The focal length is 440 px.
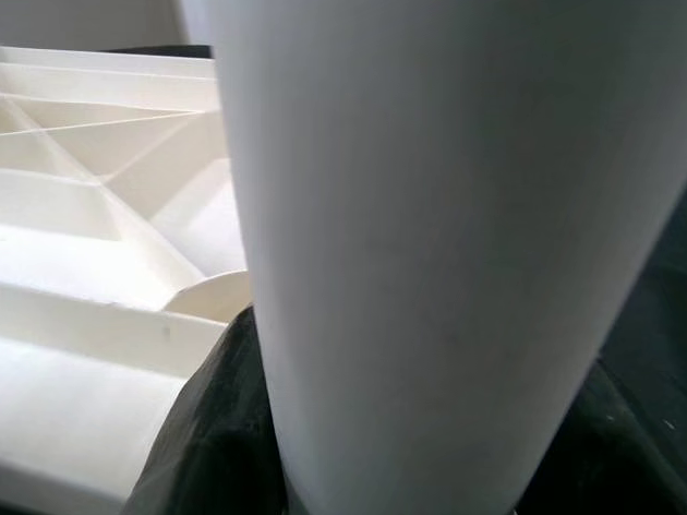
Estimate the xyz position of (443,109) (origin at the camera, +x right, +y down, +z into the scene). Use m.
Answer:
(0.010, -0.014, 0.043)

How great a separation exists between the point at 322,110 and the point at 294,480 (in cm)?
5.0

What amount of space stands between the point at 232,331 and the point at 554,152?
0.051 meters

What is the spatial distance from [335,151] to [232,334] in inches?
1.37

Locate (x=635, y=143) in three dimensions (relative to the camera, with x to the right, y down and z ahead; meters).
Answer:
(0.029, -0.011, 0.044)

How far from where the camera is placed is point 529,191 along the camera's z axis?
4.5 cm

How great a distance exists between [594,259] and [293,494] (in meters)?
0.051

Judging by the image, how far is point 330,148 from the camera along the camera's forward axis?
48 mm

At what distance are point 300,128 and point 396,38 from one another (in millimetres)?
14

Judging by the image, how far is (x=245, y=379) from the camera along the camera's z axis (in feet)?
0.203

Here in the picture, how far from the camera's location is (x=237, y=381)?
0.202ft

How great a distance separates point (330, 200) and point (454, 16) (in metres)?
0.022

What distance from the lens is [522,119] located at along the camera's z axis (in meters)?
0.042

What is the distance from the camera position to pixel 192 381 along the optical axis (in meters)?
0.064

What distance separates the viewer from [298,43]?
0.145 ft

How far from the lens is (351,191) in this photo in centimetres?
4.9

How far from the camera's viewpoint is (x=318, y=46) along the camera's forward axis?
43 millimetres

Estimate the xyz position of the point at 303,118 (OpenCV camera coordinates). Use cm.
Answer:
(-0.4, -1.5, 4.8)
